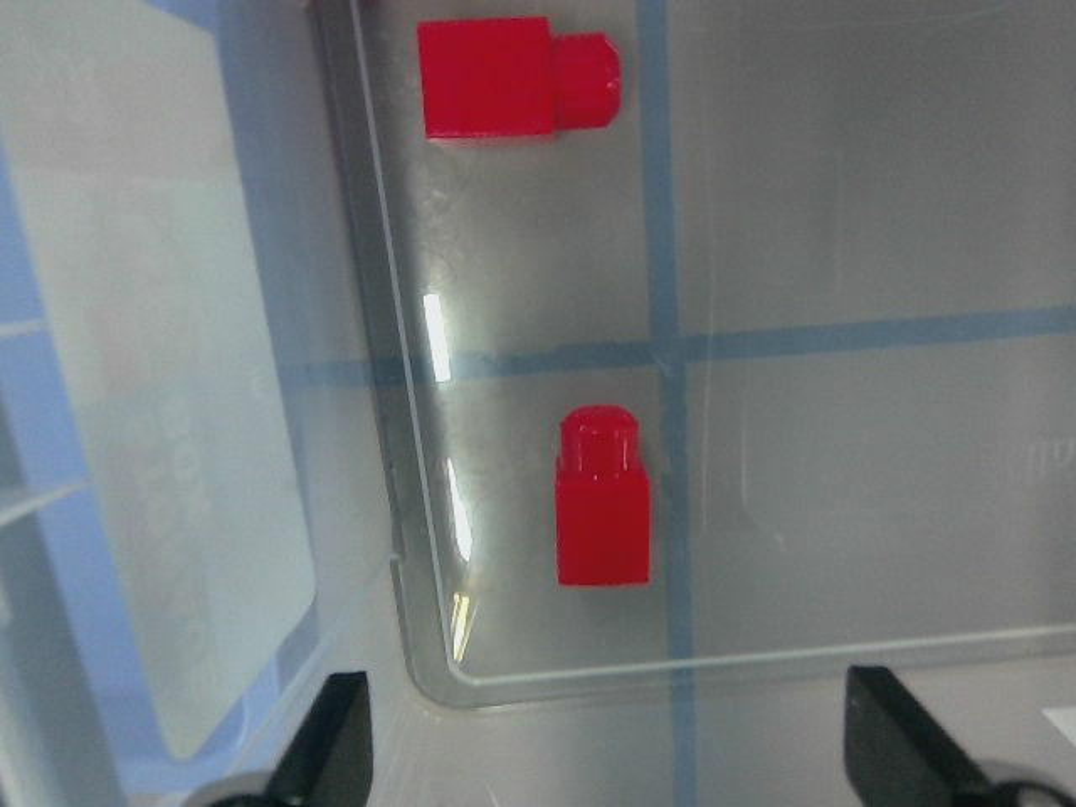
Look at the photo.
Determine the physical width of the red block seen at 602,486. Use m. 0.030 m
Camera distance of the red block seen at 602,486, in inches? 9.9 in
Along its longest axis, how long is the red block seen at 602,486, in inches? 2.3 in
